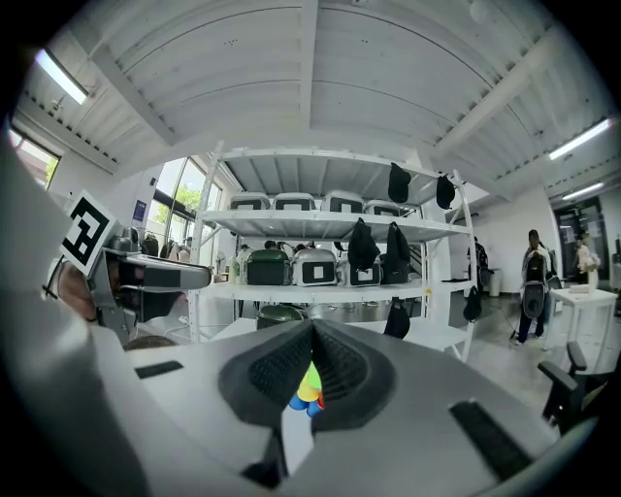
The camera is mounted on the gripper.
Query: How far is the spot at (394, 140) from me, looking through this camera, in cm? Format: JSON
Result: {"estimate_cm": 155.3}
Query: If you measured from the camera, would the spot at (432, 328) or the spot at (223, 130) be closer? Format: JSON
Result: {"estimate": "spot at (432, 328)"}
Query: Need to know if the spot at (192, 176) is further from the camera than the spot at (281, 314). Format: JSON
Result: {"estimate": true}
